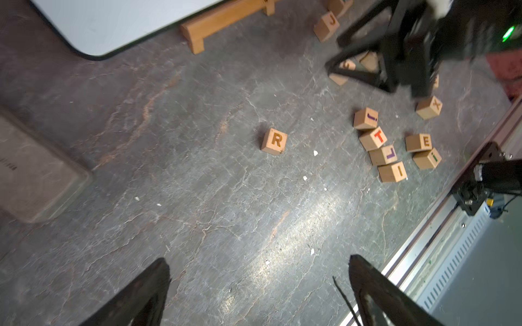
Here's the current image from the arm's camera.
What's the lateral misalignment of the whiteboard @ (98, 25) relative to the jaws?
left 17.1 cm
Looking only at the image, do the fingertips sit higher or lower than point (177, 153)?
lower
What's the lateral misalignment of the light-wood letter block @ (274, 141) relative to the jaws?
right 2.4 cm
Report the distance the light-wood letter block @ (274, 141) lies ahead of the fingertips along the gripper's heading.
20.3 cm
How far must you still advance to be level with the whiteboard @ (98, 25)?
17.4 cm
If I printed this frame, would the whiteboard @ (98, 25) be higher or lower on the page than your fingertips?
higher
